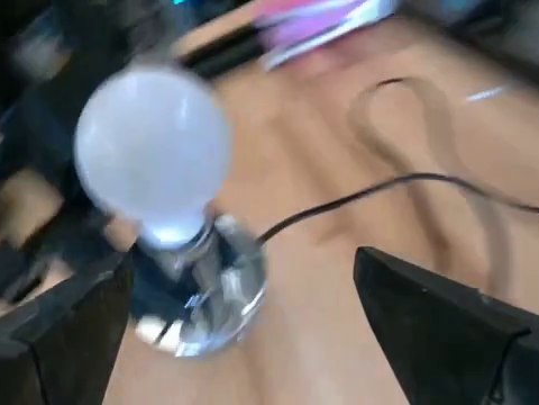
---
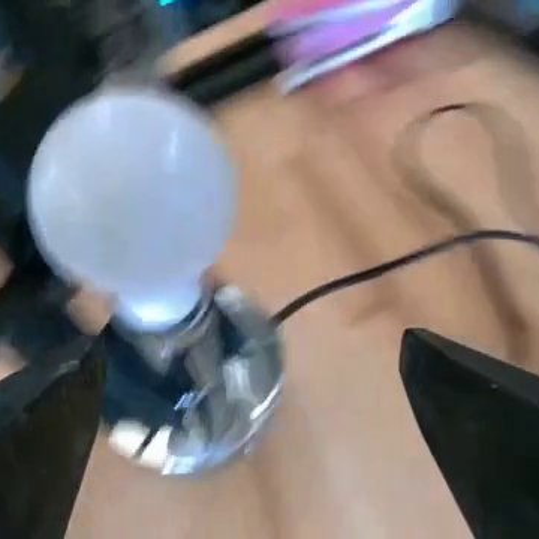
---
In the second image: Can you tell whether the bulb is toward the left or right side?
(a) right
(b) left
(b)
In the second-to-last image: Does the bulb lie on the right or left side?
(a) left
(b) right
(a)
